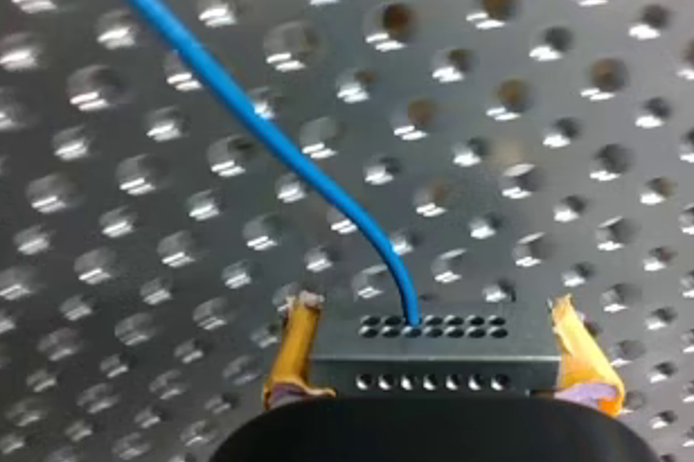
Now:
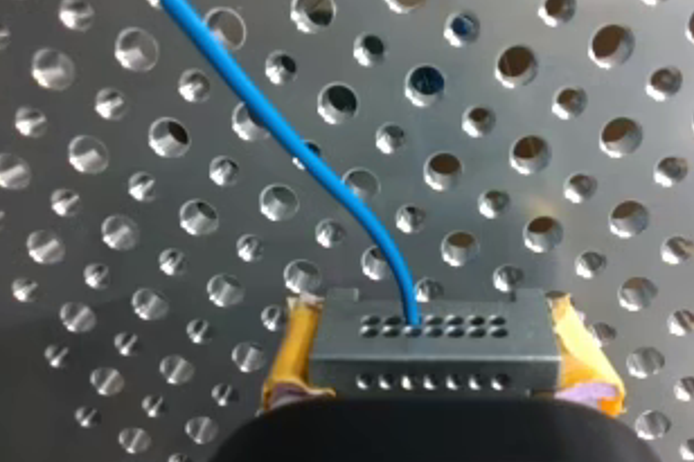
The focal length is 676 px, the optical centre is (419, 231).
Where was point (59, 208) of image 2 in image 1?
out of view
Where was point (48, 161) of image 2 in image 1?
out of view
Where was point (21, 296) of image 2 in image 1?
out of view
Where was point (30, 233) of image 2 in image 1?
out of view
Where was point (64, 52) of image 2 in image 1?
out of view
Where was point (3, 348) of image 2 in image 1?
out of view
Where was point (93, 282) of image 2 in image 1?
out of view
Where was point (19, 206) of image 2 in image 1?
out of view
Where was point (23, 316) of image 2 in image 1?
out of view
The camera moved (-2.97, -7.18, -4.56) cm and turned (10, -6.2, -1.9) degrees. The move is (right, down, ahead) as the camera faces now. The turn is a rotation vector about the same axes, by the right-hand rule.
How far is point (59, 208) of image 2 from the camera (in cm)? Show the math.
In image 1: out of view, so can't triangulate
Depth ≈ 16.5 cm
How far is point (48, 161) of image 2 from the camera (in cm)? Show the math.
In image 1: out of view, so can't triangulate
Depth ≈ 16.0 cm
